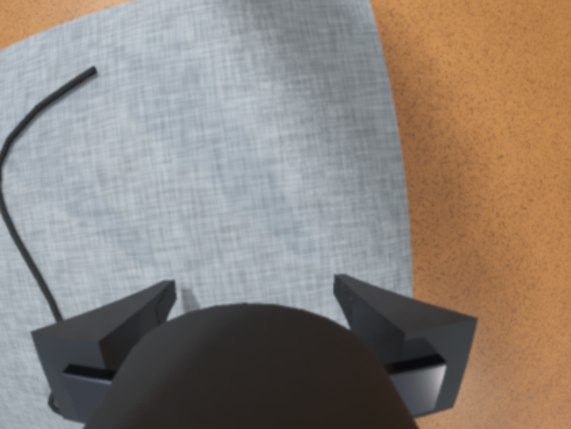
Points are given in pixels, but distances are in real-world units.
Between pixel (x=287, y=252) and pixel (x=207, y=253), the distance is 4.2 cm.
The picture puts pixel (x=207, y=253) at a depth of 16.4 cm.
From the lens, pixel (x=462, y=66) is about 16.8 cm away.
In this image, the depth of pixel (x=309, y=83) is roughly 16.0 cm.
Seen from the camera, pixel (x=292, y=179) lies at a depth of 16.4 cm.
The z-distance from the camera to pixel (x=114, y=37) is 14.6 cm.
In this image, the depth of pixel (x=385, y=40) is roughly 16.2 cm.
